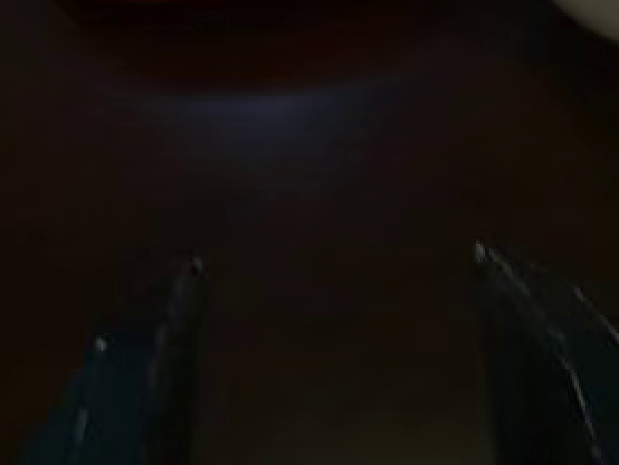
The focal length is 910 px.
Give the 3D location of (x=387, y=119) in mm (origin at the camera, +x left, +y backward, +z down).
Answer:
(-21, -253, -31)

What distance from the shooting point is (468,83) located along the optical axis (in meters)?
0.251

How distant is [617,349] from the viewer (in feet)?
0.270

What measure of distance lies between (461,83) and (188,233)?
0.280ft

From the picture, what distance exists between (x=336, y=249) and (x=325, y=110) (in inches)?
1.84

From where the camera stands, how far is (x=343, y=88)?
0.865 feet

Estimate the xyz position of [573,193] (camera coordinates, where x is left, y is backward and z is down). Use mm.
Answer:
(-63, -223, -9)

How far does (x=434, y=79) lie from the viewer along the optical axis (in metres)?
0.255

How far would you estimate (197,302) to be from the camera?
0.100 metres

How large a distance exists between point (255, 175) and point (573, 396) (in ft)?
0.603

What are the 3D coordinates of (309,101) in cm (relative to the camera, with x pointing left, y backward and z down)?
(0.0, -26.5, -3.8)

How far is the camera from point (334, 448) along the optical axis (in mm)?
202

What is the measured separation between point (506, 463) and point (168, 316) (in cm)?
3.7

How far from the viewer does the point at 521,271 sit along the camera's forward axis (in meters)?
0.099

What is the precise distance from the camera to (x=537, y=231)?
0.722ft

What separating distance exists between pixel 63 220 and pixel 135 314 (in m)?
0.186

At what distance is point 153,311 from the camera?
9.2cm
